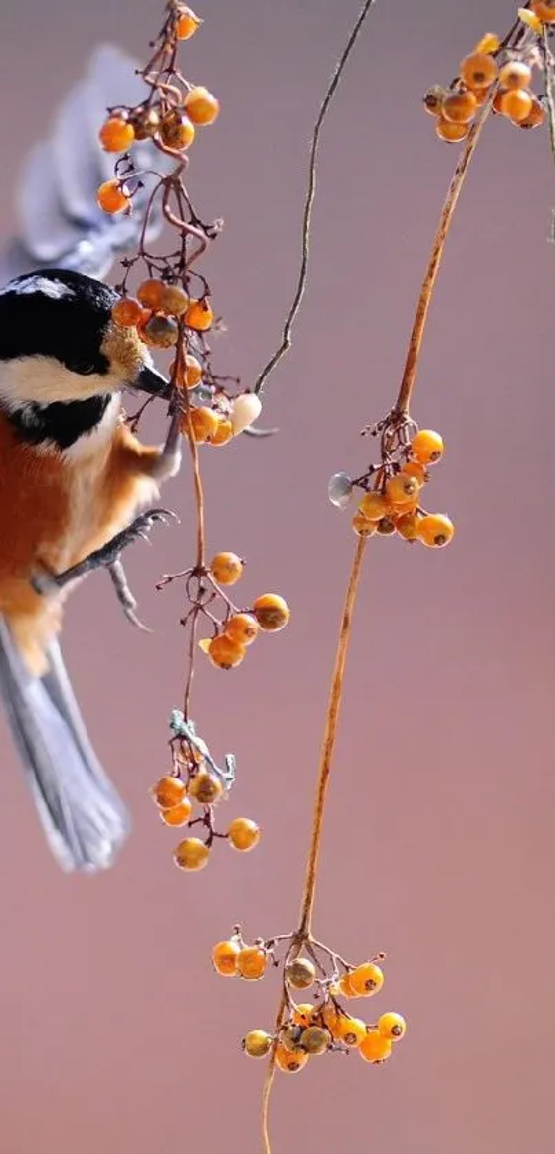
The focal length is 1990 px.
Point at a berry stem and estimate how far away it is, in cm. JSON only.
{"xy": [328, 741], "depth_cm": 40.0}
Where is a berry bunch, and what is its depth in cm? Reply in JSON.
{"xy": [317, 1014], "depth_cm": 41.8}
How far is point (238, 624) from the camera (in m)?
0.43
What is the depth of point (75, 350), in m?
0.55
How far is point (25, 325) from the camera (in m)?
0.57
